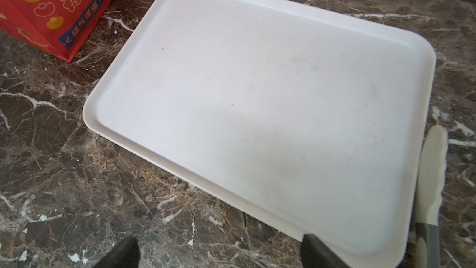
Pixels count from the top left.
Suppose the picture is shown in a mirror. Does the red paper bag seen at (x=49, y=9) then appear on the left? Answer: no
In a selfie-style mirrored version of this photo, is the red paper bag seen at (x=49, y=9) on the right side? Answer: yes
